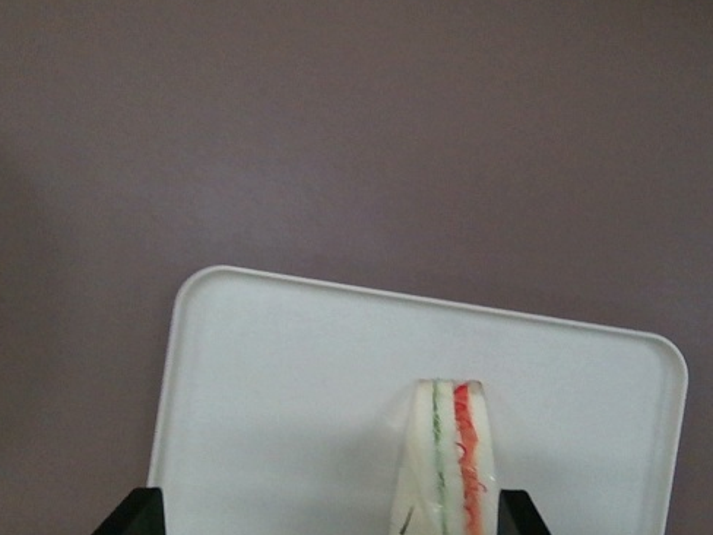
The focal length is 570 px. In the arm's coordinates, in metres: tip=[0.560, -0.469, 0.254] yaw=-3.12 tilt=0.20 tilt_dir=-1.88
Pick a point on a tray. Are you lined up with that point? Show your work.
Tray: pixel (291, 374)
Going straight down, the gripper lands at: (337, 396)
Offset right in the image ≈ -0.033 m
Offset up in the image ≈ 0.017 m
Image right, in the arm's axes = (cos(yaw), sin(yaw)) = (cos(-3.12), sin(-3.12)) = (-1.000, -0.022)
Image up, in the arm's axes = (-sin(yaw), cos(yaw)) = (0.022, -1.000)
Move = offset right × image right + offset up × image up = -0.033 × (-1.000, -0.022) + 0.017 × (0.022, -1.000) = (0.033, -0.016) m
Target = tip + move = (0.560, -0.469) + (0.033, -0.016) = (0.593, -0.485) m
Distance to move = √(0.033² + (-0.016)²) = 0.037 m
Lined up (within 0.02 m)? 0.037 ≥ 0.02, so no
